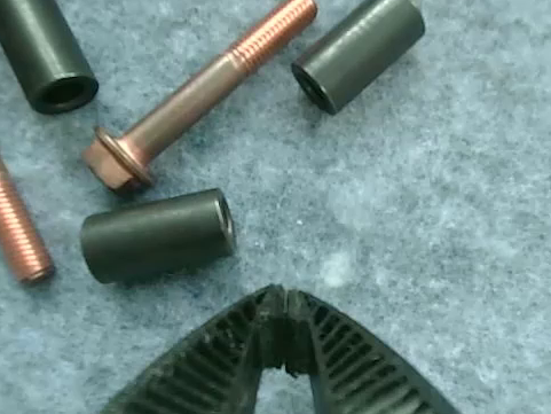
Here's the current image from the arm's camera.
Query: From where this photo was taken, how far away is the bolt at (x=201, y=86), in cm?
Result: Roughly 13.8 cm.
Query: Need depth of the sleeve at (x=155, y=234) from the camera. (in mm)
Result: Looks like 127 mm.
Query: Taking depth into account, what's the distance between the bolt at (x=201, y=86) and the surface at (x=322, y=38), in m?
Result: Looks like 0.034 m.
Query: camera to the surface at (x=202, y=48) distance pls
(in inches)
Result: The camera is 5.8 in from the surface at (x=202, y=48).
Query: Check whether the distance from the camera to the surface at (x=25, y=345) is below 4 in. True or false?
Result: False.
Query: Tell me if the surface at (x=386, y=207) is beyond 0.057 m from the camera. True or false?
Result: True.
